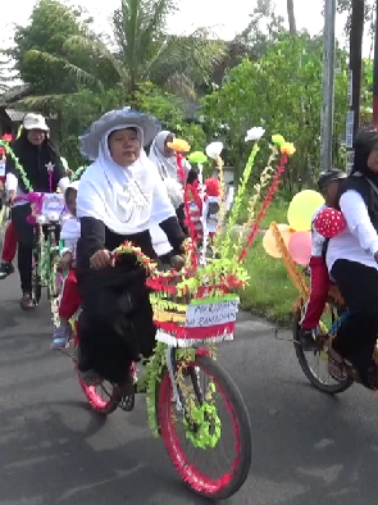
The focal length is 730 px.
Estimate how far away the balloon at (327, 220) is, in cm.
435.5
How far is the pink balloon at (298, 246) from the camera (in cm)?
521.9
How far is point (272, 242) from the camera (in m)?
5.406
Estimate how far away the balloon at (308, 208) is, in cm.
524.2
